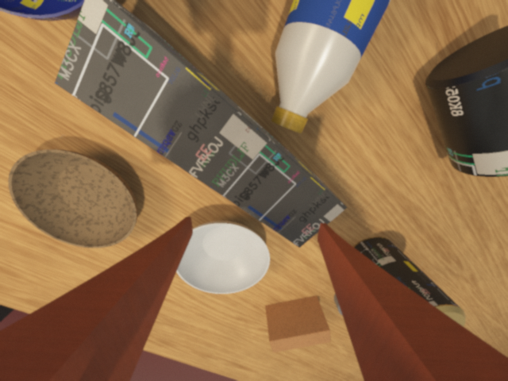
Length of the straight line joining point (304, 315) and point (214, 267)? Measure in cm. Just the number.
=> 17
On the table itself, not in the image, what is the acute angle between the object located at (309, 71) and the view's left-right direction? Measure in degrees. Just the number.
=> 69
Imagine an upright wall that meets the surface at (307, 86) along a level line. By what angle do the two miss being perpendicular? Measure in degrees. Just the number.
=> 31
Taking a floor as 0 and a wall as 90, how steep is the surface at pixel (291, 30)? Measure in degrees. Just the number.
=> 62
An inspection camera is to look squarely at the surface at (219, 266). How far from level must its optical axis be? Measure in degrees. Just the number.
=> 53
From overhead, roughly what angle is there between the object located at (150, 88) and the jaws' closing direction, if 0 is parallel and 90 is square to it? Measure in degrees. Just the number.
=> 38
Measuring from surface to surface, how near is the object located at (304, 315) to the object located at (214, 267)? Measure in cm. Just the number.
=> 10
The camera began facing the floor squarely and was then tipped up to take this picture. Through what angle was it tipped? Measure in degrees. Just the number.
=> 26
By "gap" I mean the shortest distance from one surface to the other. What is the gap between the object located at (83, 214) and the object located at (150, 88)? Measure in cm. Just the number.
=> 7
